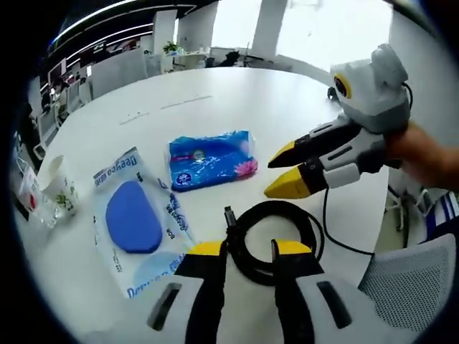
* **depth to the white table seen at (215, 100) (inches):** 16.2
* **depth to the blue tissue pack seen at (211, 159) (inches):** 8.9
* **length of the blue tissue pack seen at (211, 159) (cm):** 13.3
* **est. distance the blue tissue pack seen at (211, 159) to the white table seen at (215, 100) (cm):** 27.6
